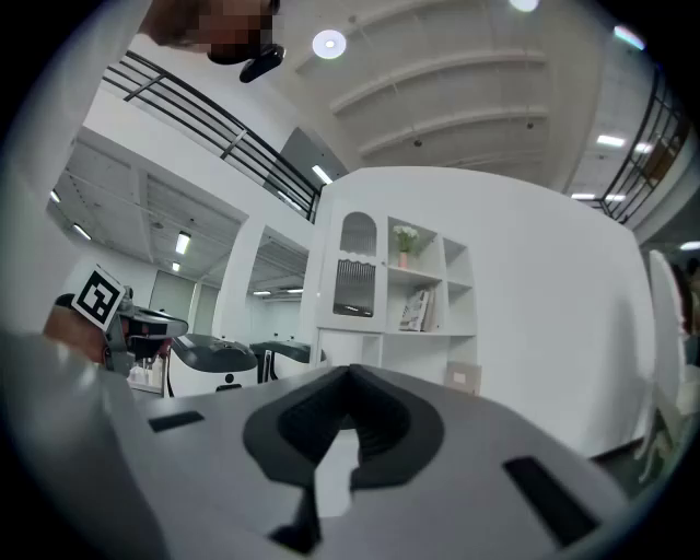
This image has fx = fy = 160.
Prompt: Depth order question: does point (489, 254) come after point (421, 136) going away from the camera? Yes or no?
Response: no

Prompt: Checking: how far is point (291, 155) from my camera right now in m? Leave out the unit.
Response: 3.52

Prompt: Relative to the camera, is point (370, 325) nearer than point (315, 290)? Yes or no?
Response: yes

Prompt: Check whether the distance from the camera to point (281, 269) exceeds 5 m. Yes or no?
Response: no

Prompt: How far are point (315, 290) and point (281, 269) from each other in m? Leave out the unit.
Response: 2.27

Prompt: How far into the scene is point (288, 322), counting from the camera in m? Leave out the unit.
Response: 6.63

